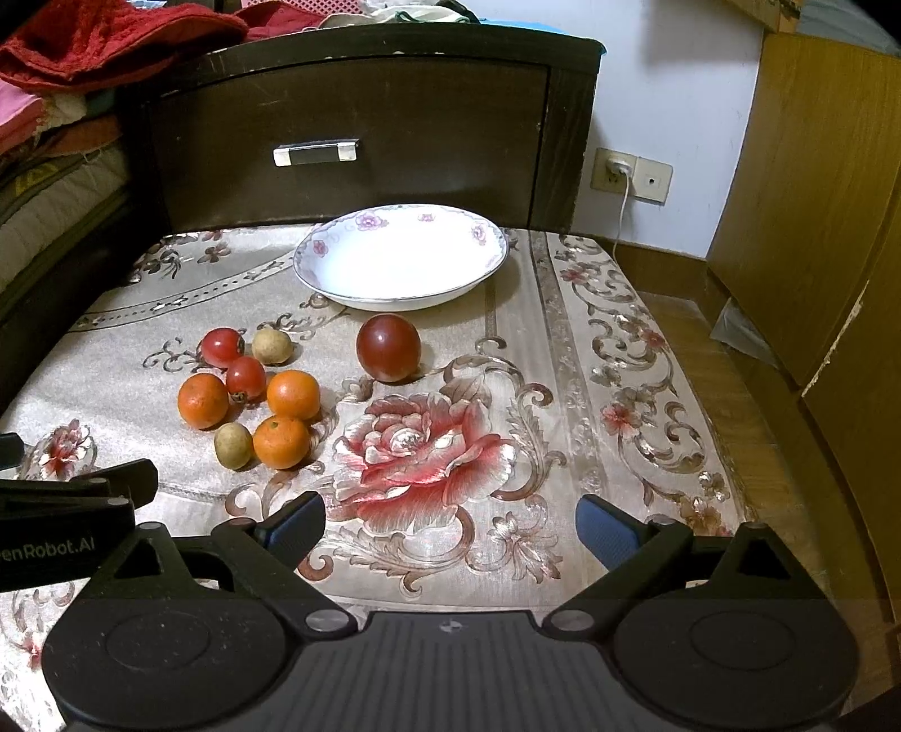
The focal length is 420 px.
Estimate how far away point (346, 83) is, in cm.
30.7
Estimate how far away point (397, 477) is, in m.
0.21
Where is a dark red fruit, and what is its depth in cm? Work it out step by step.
Location: (389, 348)
Edges: (388, 313), (388, 383)
Size in the image = 383 - 313 = 70 px
Real size ≈ 4.2 cm
Depth = focal length × real size / size in the image = 420 × 4.2 / 70 = 25.2 cm
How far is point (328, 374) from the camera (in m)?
0.27
